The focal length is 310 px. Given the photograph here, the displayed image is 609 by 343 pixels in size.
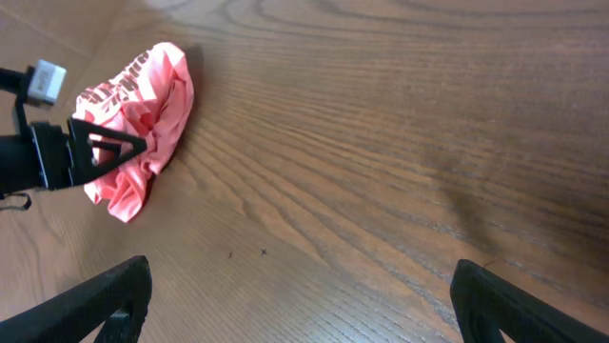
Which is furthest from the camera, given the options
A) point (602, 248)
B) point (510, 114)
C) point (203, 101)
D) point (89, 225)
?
point (89, 225)

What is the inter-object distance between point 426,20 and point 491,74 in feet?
0.25

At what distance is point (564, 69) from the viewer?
0.18 meters

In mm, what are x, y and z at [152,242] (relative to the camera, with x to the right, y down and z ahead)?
(-170, 83, 351)

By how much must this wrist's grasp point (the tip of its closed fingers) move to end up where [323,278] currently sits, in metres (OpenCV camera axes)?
(0.015, 0.042, 0.124)

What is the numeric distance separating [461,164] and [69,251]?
543mm

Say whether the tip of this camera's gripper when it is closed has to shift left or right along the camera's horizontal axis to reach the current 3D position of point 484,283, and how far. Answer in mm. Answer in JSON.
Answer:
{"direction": "right", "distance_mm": 48}

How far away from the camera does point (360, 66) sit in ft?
0.89

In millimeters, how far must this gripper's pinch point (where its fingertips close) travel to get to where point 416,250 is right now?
121

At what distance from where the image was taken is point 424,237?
0.19 metres

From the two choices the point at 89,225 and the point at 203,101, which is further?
the point at 89,225

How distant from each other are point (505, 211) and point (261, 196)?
0.19m

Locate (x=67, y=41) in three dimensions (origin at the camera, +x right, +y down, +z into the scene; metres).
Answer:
(-0.578, -0.317, 0.753)

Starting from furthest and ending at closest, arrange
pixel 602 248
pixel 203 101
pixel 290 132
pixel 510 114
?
pixel 203 101, pixel 290 132, pixel 510 114, pixel 602 248

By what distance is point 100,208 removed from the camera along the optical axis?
1.499 ft

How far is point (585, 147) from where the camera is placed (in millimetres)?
162

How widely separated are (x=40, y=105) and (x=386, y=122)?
1.119 ft

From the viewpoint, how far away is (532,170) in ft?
0.56

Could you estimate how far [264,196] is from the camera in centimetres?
28.0

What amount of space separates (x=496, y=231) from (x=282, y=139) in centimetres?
18.7

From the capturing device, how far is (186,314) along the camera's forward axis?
28.1 centimetres

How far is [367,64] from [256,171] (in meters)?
0.14

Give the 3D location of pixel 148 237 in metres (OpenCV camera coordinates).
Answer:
(-0.179, 0.079, 0.359)

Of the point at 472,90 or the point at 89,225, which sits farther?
the point at 89,225

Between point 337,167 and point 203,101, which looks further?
point 203,101

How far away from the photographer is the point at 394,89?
243mm

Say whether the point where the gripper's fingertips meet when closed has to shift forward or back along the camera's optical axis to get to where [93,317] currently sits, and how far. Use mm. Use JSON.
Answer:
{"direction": "back", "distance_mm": 24}
